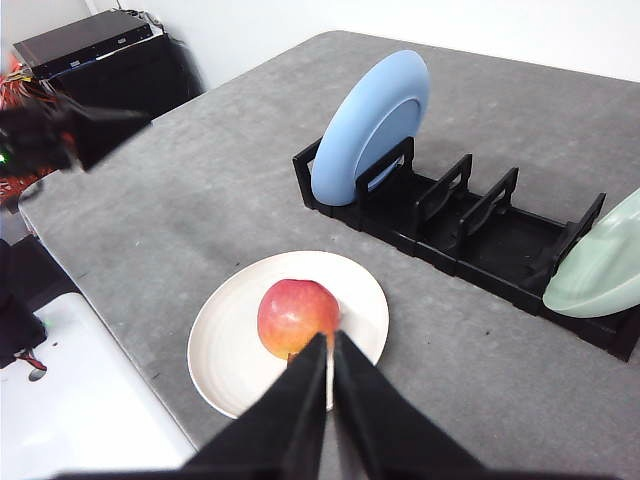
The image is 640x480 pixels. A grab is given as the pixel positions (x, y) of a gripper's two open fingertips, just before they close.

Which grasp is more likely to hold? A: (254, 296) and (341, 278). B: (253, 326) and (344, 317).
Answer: B

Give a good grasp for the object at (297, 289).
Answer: [[253, 338], [344, 304]]

